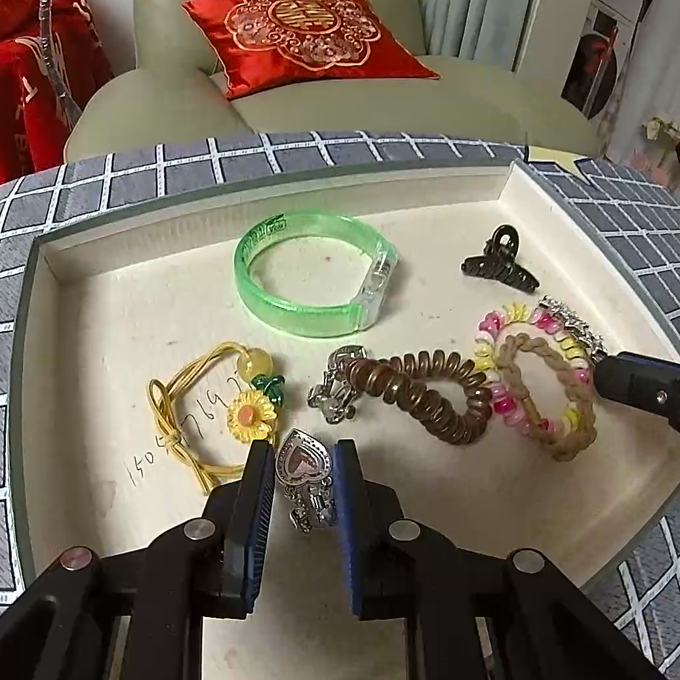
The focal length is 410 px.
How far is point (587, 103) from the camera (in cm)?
104.2
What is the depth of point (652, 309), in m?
0.16
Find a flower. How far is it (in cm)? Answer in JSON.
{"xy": [251, 414], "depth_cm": 13.7}
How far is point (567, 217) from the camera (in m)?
0.20
